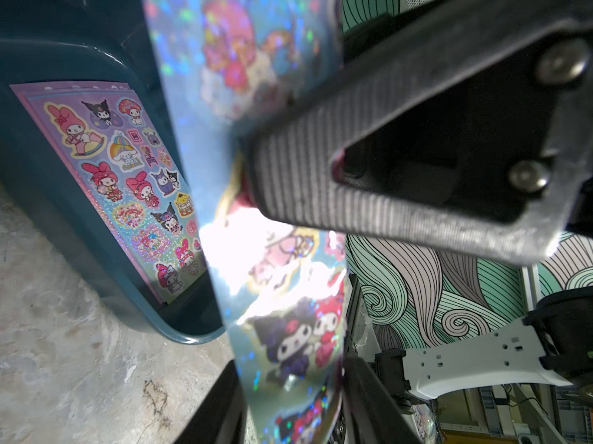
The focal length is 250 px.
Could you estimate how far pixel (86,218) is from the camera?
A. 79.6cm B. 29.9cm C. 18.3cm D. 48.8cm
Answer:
C
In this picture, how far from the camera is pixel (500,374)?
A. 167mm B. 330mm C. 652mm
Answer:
B
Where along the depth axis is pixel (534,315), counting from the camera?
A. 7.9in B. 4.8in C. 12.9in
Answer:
C
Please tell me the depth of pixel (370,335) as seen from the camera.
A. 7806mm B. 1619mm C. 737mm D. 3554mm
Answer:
C
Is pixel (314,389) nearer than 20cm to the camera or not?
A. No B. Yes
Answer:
B
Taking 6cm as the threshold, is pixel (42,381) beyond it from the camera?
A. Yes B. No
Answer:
A
